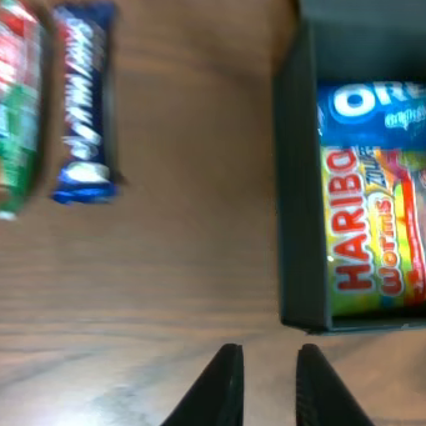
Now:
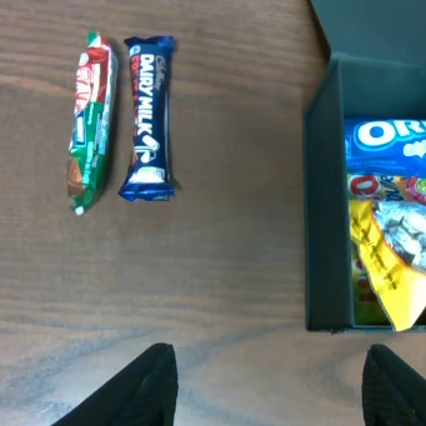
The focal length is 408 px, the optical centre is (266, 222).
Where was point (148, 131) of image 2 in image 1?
[83, 120]
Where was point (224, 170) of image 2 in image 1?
[178, 161]
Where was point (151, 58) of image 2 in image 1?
[87, 28]
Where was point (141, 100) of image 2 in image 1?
[73, 80]
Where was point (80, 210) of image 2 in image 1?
[6, 215]
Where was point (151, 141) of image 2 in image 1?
[88, 132]
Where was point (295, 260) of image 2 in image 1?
[261, 263]
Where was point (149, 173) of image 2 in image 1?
[87, 170]
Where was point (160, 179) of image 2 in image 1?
[101, 177]
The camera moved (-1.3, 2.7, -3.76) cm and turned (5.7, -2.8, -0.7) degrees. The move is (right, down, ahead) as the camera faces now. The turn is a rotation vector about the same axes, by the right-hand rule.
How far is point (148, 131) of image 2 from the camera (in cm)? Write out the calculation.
Match in image 1: (83, 120)
Lens distortion: small
With the camera's turn undone = (83, 120) rotated by (-5.7, 2.8, 0.7) degrees = (111, 162)
Parallax in x = 111 - 148 = -37 px
Pixels from centre = 111 - 266 = -155 px
Depth = (focal length * move right - pixels from centre * move ahead) / parallax = (408 * (-1.3) - (-155) * (-3.76)) / (-37) = (-530.4 - 582.8) / (-37) = -1113.2 / (-37) = 30.1 cm
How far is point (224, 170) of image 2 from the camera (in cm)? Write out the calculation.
Match in image 1: (178, 161)
Lens distortion: small
With the camera's turn undone = (178, 161) rotated by (-5.7, 2.8, 0.7) degrees = (200, 201)
Parallax in y = 201 - 170 = 31 px
Pixels from centre = 201 - 222 = -21 px
Depth = (focal length * move down - pixels from centre * move ahead) / parallax = (408 * 2.7 - (-21) * (-3.76)) / 31 = (1101.6 - 78.96) / 31 = 1022.64 / 31 = 33.0 cm
